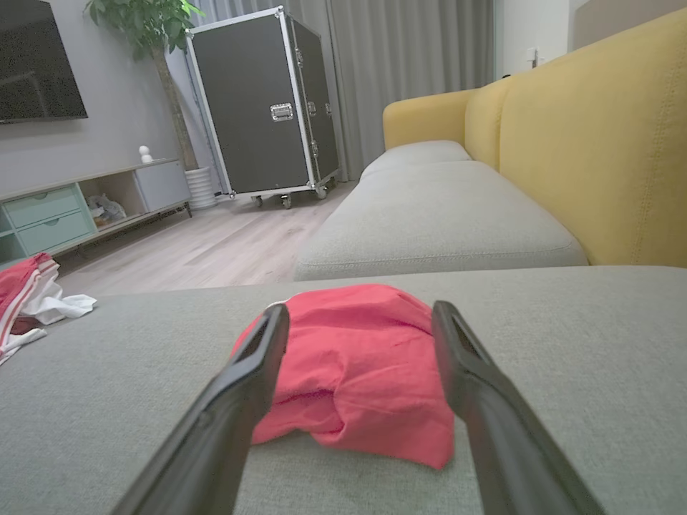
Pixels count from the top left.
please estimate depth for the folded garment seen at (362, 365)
It's 21.4 cm away.

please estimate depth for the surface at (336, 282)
It's 48.4 cm away.

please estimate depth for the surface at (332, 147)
It's 340.9 cm away.

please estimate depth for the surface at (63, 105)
It's 240.5 cm away.

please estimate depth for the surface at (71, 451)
It's 25.6 cm away.

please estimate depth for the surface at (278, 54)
It's 250.4 cm away.

